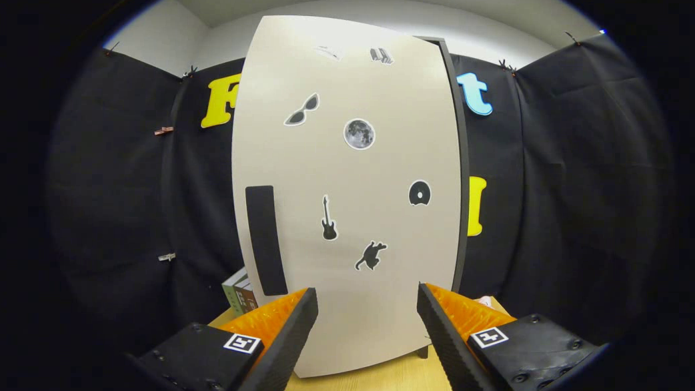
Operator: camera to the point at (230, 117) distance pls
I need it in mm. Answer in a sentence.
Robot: The point at (230, 117) lies at roughly 728 millimetres from the camera.
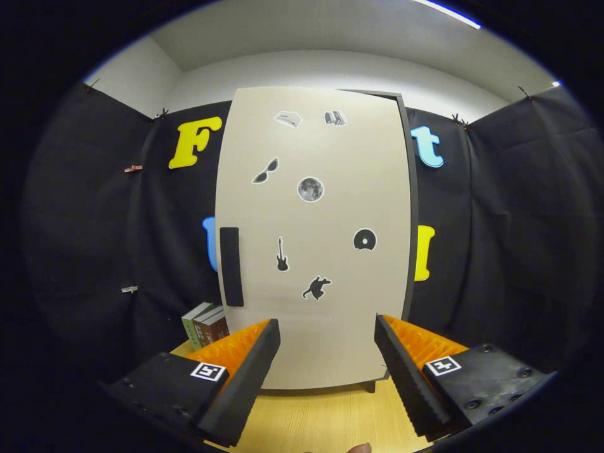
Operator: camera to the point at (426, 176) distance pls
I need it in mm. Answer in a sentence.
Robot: The point at (426, 176) lies at roughly 796 millimetres from the camera.
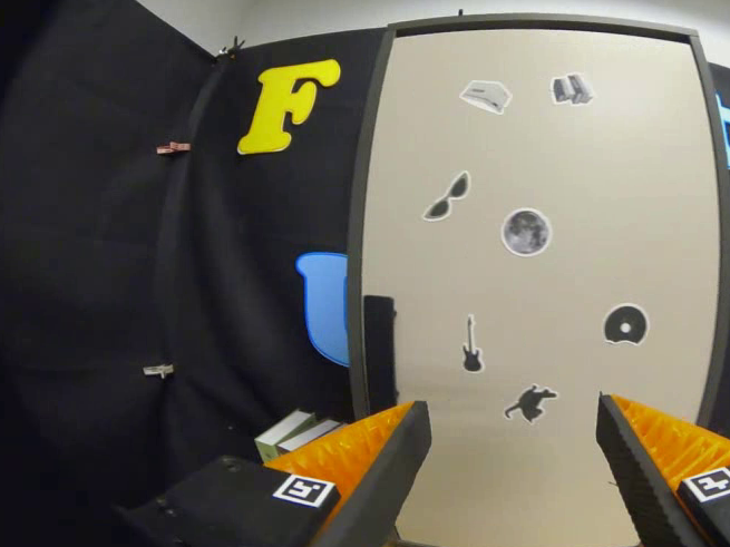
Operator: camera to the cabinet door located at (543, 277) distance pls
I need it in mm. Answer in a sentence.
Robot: The cabinet door located at (543, 277) lies at roughly 292 millimetres from the camera.
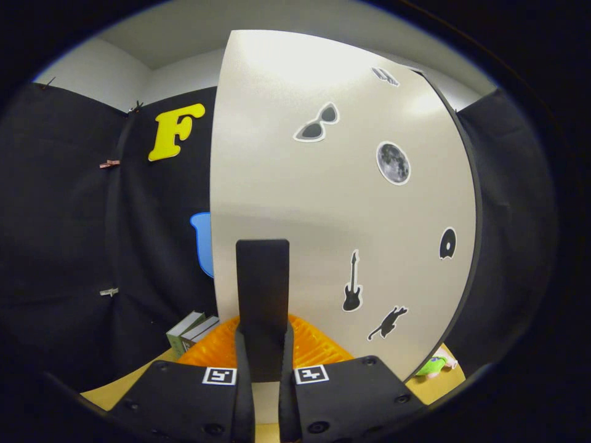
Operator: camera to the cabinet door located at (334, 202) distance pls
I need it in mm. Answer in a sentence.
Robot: The cabinet door located at (334, 202) lies at roughly 162 millimetres from the camera.
